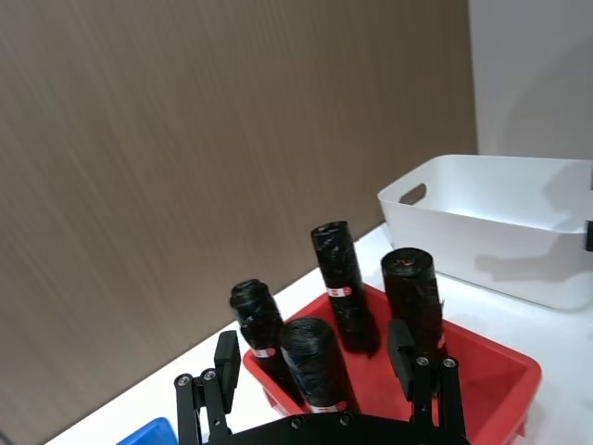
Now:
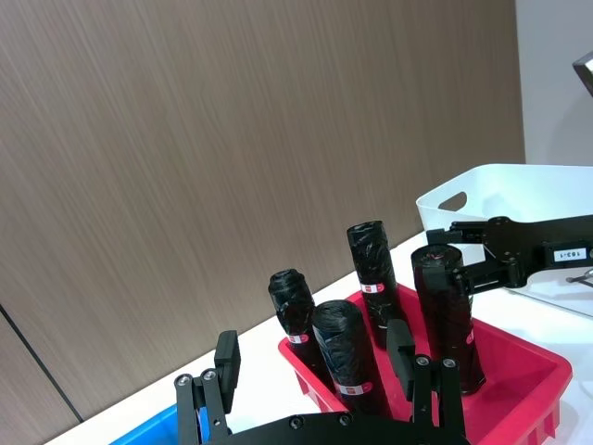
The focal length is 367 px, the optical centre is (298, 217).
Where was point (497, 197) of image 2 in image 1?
[455, 189]
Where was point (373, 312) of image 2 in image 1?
[341, 317]
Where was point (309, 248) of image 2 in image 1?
[271, 248]
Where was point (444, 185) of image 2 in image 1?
[405, 177]
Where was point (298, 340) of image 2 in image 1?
[264, 354]
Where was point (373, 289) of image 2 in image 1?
[340, 293]
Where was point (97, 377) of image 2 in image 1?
[38, 407]
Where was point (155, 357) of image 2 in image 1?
[106, 376]
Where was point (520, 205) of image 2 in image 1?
[477, 197]
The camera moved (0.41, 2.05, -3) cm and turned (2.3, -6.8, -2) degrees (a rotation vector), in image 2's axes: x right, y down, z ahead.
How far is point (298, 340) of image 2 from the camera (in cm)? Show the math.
In image 1: (264, 354)
Lens distortion: small
Without the rotation = (264, 354) rotated by (-2.3, 6.8, 2) degrees = (302, 370)
Parallax in y = 370 - 340 = 30 px
Pixels from centre = 370 - 217 = 153 px
Depth = (focal length × move down - pixels from centre × move ahead) / parallax = (367 × 2.05 - 153 × (-3)) / 30 = (752.35 - (-459)) / 30 = 1211.35 / 30 = 40.4 cm
